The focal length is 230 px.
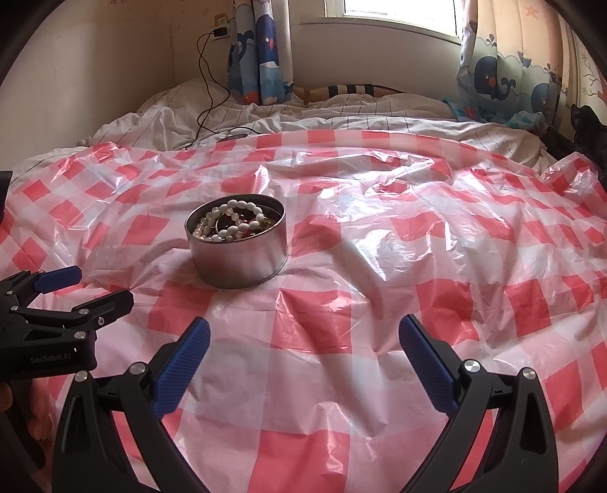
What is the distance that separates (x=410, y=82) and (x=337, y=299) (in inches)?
40.58

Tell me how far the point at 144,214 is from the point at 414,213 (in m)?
0.353

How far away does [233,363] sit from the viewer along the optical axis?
139 mm

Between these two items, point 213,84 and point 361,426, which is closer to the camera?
point 361,426

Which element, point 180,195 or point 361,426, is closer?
point 361,426

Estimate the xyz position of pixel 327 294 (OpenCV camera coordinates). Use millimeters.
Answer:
(18, 31, 178)

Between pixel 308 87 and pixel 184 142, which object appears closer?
pixel 184 142

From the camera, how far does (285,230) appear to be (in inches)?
8.37

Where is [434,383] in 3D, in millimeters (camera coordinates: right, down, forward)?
(49, 49, 68)

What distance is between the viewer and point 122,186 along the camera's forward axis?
0.371m

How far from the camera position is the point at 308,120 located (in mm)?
603

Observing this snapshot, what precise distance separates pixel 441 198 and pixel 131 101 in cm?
107.7

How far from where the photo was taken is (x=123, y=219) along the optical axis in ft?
0.892

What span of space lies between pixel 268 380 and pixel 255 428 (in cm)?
3.4

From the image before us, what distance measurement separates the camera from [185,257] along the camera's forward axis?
0.746 ft

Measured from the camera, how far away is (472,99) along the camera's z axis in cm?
55.6

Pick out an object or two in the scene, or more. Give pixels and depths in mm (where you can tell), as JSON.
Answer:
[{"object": "rumpled white striped duvet", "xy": [342, 114], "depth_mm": 624}, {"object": "black charging cable", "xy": [214, 97]}]

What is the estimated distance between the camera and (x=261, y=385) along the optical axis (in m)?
0.130
